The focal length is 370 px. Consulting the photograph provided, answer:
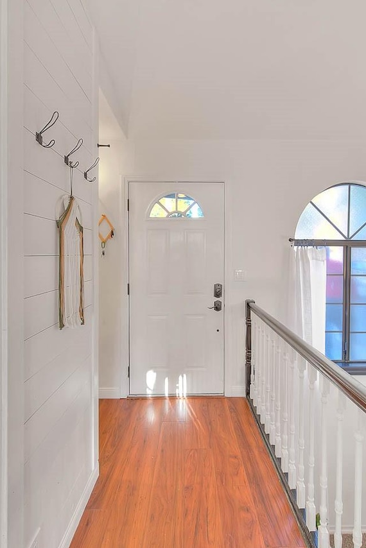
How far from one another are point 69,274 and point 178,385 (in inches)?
81.4

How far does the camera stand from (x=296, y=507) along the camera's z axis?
5.76ft

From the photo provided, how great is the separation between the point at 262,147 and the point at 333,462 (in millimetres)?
2909

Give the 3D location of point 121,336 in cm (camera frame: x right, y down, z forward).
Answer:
(-55, 56, 330)

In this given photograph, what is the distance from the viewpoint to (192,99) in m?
2.85

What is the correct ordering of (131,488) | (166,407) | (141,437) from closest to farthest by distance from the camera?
1. (131,488)
2. (141,437)
3. (166,407)

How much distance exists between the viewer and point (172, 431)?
266cm

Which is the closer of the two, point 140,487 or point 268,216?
point 140,487

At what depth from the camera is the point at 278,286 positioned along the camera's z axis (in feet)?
11.0

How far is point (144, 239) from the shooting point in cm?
333

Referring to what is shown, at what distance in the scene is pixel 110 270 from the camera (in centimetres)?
332

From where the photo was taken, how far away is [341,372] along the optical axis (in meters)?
1.32

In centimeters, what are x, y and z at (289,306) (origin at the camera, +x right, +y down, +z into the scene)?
(95, 29, 328)

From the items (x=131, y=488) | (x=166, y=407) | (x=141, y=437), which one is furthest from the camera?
(x=166, y=407)

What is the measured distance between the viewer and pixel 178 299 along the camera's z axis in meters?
3.33

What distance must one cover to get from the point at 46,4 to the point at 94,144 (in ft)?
2.52

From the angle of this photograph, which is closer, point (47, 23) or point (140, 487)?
point (47, 23)

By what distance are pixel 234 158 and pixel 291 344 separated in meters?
2.03

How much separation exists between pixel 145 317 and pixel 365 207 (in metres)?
2.29

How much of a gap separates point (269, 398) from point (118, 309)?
4.97 ft

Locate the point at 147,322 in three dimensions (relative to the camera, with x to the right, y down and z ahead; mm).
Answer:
(-321, 440, 3337)

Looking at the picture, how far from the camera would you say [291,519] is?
1.73 meters

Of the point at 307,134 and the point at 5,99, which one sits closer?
the point at 5,99
